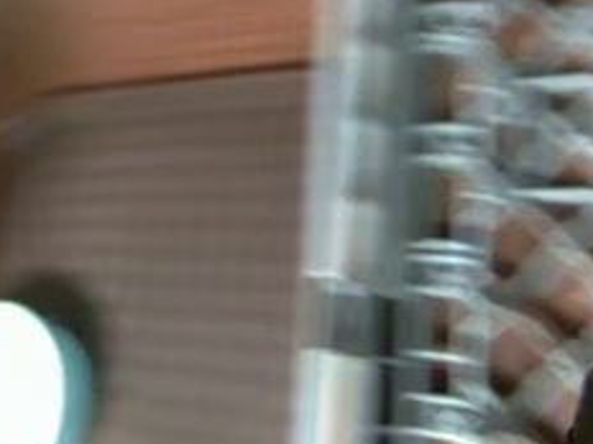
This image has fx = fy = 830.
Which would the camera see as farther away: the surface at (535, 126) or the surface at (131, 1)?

The surface at (131, 1).

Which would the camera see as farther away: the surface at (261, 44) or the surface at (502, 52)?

The surface at (261, 44).

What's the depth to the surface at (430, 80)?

The depth is 0.452 metres.

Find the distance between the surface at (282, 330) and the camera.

Estimated at 0.473 metres.

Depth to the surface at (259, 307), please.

It's roughly 0.483 metres from the lens.

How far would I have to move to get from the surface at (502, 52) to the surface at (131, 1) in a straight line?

The distance is about 0.273 metres.

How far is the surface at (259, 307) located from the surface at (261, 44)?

My estimate is 0.164 metres.

